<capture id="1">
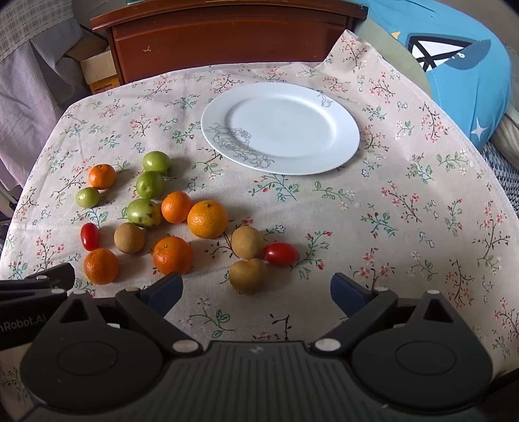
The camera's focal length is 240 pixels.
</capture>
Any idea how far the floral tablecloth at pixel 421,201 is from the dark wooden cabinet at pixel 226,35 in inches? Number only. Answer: 16.0
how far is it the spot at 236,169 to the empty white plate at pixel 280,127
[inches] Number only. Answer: 3.7
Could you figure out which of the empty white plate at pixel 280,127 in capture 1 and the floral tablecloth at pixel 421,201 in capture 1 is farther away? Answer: empty white plate
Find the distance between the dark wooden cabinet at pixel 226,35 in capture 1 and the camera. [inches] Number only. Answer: 13.2
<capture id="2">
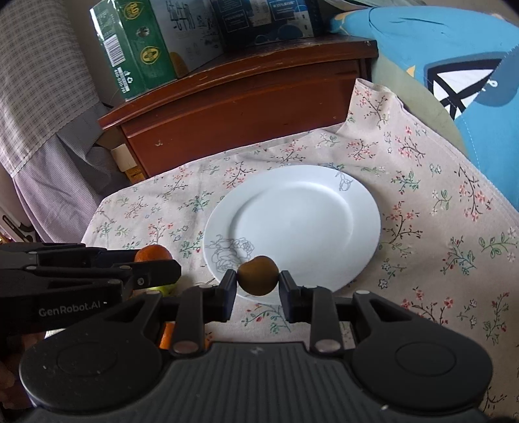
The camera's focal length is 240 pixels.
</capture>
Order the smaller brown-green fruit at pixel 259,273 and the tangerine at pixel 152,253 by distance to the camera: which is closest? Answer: smaller brown-green fruit
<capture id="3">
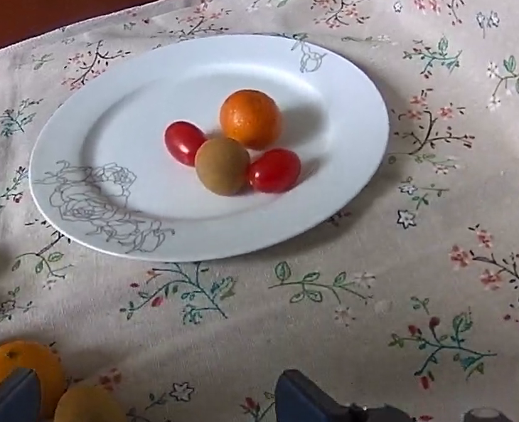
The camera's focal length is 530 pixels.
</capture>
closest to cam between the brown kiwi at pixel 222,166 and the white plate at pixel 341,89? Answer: brown kiwi
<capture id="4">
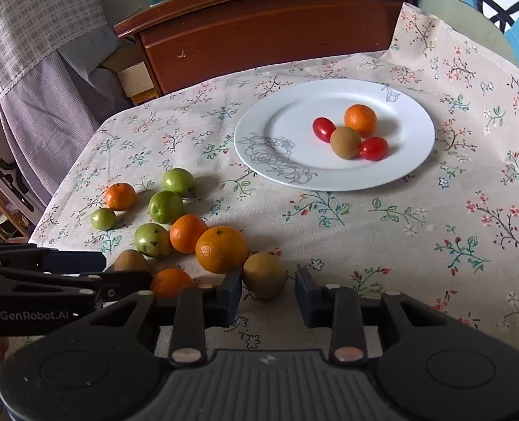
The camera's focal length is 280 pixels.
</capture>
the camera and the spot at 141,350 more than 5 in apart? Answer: no
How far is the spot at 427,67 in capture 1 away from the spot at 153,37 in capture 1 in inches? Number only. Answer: 17.1
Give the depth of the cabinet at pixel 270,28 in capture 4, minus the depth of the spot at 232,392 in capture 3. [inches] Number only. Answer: 6.3
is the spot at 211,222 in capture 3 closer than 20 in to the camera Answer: yes
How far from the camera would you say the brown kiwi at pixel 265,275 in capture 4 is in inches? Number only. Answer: 6.2
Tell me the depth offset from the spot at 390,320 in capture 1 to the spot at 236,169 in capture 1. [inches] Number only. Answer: 7.2
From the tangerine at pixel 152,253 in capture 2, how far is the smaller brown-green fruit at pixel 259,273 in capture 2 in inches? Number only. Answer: 3.6
